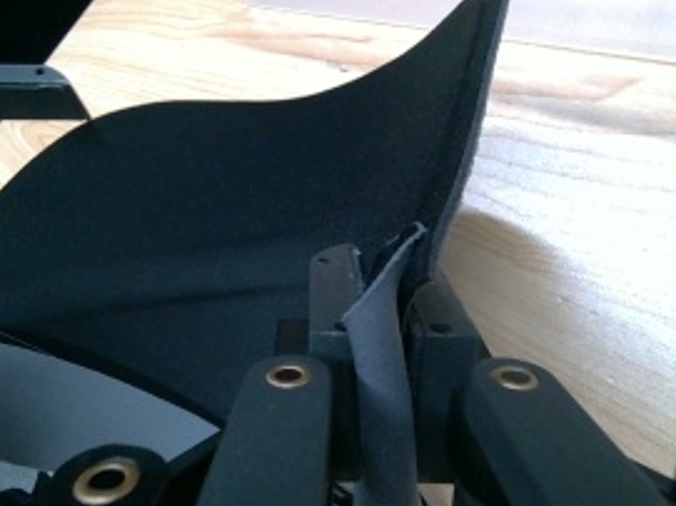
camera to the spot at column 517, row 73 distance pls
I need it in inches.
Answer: Around 9 in.
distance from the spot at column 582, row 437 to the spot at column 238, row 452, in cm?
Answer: Around 4 cm.
